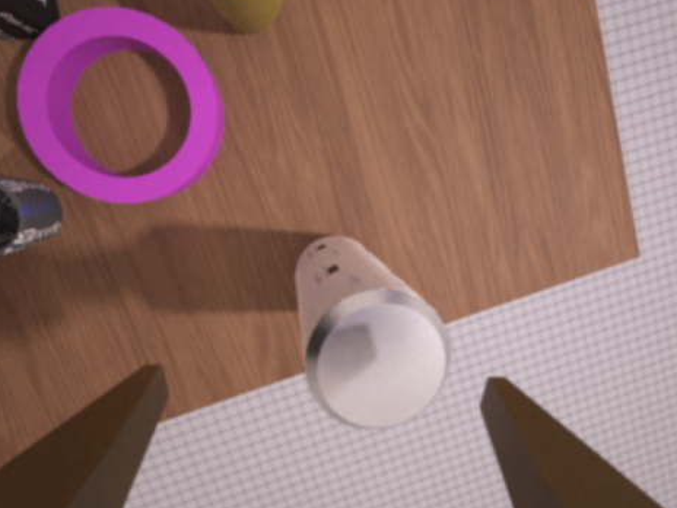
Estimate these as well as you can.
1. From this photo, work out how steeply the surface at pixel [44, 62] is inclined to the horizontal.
0 degrees
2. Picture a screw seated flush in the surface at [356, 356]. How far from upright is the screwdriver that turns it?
0 degrees
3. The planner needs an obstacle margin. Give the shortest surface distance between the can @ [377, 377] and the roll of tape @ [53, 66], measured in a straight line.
0.08 m
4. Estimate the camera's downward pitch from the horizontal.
76 degrees
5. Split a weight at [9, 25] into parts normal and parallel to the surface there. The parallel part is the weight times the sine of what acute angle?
90 degrees
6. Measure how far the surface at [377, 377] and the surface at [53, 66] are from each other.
0.23 m
